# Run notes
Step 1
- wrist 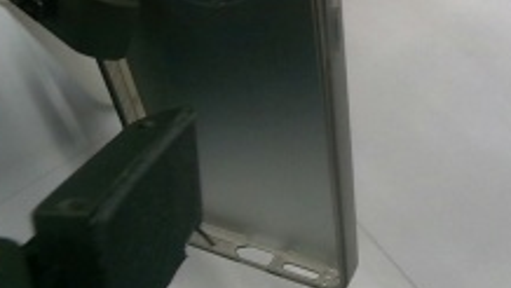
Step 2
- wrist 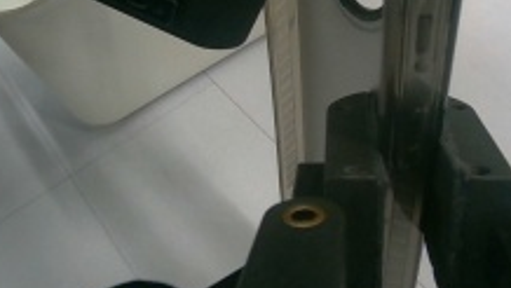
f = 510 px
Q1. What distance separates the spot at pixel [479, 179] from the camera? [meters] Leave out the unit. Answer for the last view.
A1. 0.069

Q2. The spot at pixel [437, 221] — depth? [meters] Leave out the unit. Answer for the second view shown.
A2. 0.080

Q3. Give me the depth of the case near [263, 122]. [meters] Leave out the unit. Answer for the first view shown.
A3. 0.155

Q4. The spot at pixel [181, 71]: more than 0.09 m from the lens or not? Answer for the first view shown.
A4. Yes

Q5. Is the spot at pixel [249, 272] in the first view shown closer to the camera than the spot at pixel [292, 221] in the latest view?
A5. No

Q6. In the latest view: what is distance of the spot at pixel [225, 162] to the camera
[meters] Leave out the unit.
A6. 0.278

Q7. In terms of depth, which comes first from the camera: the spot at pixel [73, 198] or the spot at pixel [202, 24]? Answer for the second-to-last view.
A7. spot at pixel [73, 198]

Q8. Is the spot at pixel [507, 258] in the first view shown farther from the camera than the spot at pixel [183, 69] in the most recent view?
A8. No

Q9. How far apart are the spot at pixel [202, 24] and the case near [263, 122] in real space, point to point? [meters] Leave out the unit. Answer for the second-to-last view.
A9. 0.034

